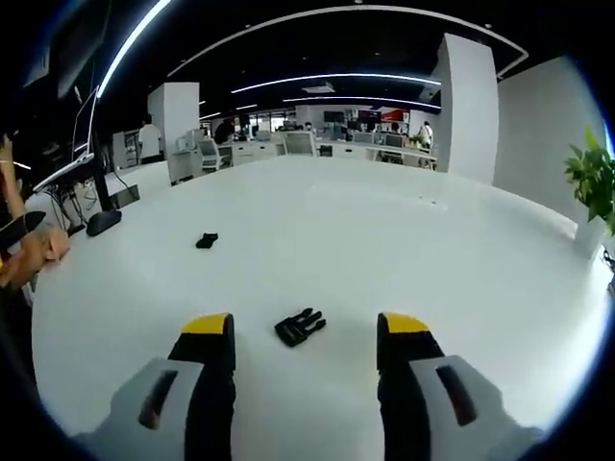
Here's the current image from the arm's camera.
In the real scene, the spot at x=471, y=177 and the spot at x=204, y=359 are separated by 3204 mm, point to point.
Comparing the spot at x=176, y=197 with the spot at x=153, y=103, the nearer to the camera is the spot at x=176, y=197.
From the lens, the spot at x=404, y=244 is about 231 mm away.
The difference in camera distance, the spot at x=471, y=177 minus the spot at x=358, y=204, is 1721 mm.
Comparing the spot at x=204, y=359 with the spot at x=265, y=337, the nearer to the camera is the spot at x=204, y=359.
